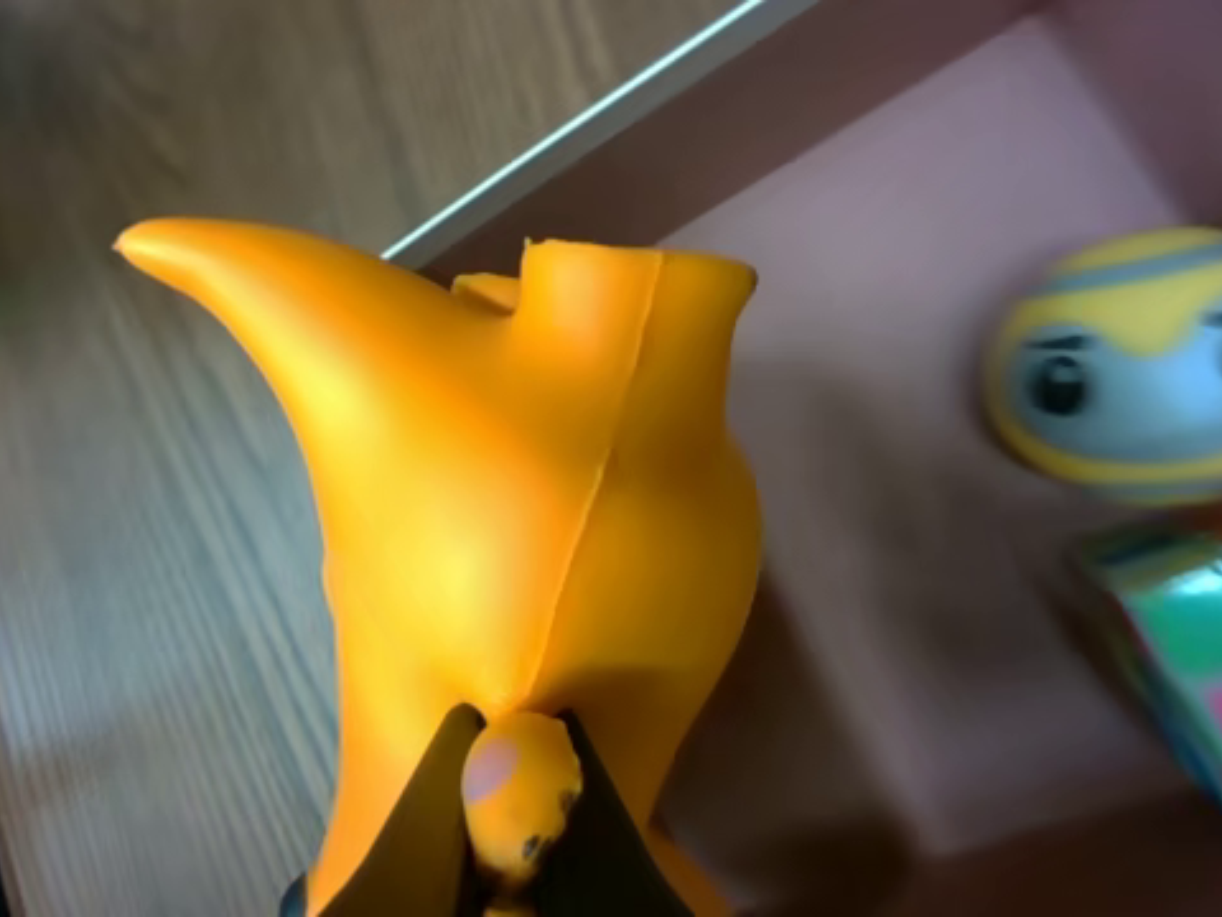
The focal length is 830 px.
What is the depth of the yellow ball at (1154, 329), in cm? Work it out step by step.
Actual span ≈ 5.3 cm
Opposite edges: (1154, 233), (1154, 503)
Apparent span = 503 − 233 = 270 px
Depth = focal length × actual span ÷ apparent span = 830 × 5.3 ÷ 270 = 16.3 cm
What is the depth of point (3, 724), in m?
0.365
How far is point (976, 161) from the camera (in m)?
0.215
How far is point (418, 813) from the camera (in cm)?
6.8
